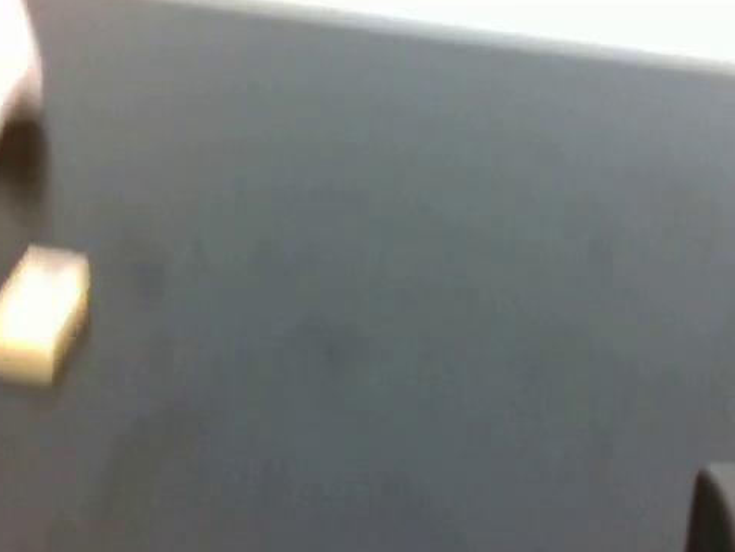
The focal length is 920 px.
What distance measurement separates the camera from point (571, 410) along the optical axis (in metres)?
0.307

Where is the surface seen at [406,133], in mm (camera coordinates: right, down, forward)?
(18, -67, 435)

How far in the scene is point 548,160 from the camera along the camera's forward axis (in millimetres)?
432

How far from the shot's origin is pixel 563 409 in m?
0.307

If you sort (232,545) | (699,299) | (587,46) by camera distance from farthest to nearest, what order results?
(587,46)
(699,299)
(232,545)

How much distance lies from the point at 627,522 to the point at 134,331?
168mm

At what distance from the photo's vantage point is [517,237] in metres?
0.381

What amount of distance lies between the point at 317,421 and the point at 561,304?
0.113 m

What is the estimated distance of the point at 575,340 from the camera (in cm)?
33.5

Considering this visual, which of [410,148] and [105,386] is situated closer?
[105,386]

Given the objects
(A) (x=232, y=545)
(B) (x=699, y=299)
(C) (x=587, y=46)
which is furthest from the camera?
(C) (x=587, y=46)

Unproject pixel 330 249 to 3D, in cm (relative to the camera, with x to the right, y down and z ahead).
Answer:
(-1.5, -1.0, 36.0)

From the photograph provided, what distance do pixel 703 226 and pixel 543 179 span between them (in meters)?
0.073

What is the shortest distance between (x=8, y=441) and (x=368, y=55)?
29.3 centimetres

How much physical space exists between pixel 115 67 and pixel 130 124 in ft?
0.164

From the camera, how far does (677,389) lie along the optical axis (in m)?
0.321

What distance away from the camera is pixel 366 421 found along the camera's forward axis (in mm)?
293

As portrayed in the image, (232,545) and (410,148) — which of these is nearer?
(232,545)

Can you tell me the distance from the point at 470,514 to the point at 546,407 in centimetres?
5.4

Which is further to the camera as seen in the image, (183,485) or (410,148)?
(410,148)

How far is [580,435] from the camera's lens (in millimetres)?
299

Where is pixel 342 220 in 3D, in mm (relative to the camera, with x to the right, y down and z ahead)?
(-10, -23, 375)

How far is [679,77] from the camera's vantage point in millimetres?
519
